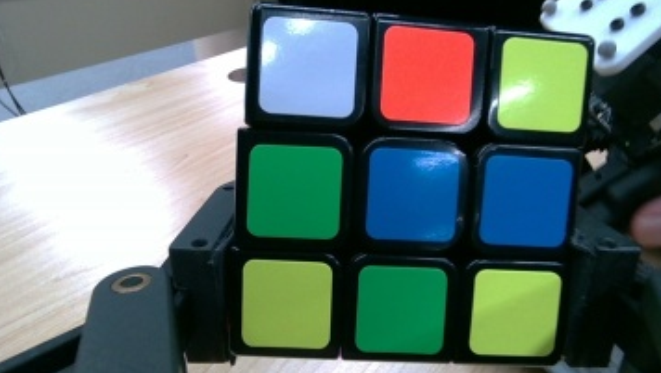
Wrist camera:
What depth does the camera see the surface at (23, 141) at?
13.8in.
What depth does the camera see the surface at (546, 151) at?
2.4in.
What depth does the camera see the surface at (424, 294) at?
2.4in.
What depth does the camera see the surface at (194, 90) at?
17.2in.
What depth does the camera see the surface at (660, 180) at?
6.4in.
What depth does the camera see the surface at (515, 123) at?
2.4in.
